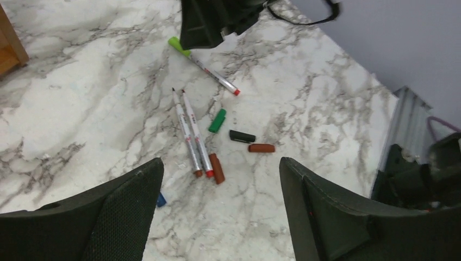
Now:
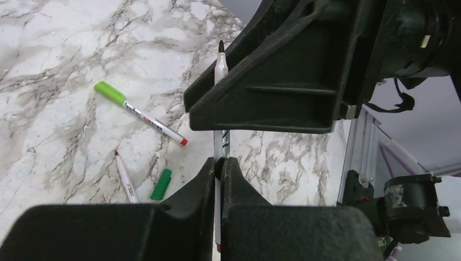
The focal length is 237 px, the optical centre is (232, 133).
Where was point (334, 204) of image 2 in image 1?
[375, 171]
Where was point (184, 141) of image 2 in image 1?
[237, 91]
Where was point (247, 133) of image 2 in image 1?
[292, 95]
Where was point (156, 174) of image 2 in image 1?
[213, 113]
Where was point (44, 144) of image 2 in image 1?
[132, 77]
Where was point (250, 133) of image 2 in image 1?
[295, 95]
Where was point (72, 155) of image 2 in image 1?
[150, 87]
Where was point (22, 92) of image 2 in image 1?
[118, 39]
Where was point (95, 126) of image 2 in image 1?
[168, 70]
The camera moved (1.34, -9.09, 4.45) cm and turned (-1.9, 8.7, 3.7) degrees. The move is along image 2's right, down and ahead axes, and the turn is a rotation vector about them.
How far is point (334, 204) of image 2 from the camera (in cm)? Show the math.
Same point in image 1: (375, 171)
Lens distortion: small
Corrected for the turn = (375, 171) rotated by (1.9, -8.7, -3.7) degrees = (331, 153)
Disparity in y = 153 - 204 = -51 px
Pixels from centre = 153 - 133 = 20 px
Depth = (focal length * move down - pixels from centre * move ahead) / disparity = (237 * (-9.09) - 20 * 4.45) / (-51) = (-2154.33 - 89) / (-51) = -2243.33 / (-51) = 44.0 cm
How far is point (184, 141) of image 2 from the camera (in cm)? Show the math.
Same point in image 1: (237, 91)
Lens distortion: small
Corrected for the turn = (237, 91) rotated by (1.9, -8.7, -3.7) degrees = (198, 83)
Disparity in y = 83 - 141 = -58 px
Pixels from centre = 83 - 133 = -50 px
Depth = (focal length * move down - pixels from centre * move ahead) / disparity = (237 * (-9.09) - (-50) * 4.45) / (-58) = (-2154.33 - (-222.5)) / (-58) = -1931.83 / (-58) = 33.3 cm
